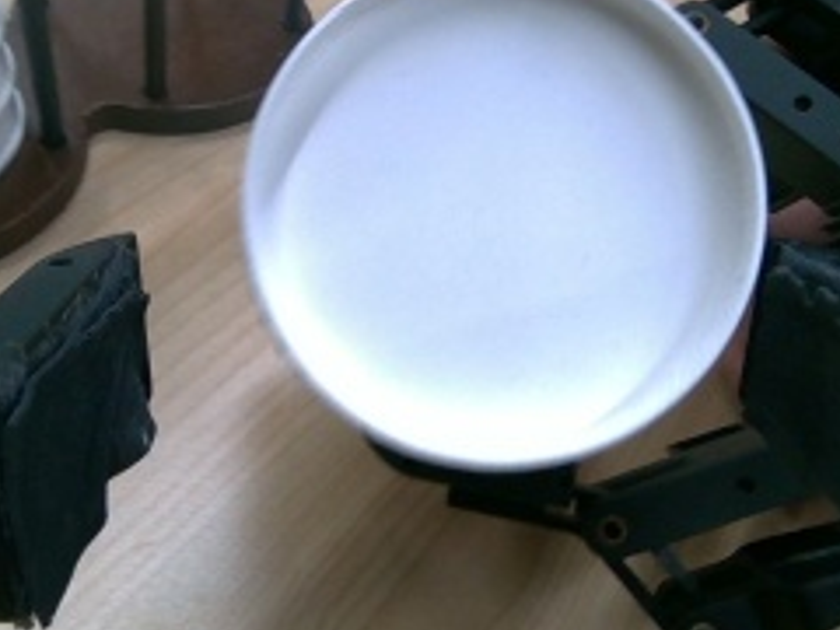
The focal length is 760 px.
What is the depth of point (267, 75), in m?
0.263
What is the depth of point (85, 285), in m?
0.088
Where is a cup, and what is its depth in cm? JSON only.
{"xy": [509, 204], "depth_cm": 9.2}
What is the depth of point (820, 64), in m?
0.141
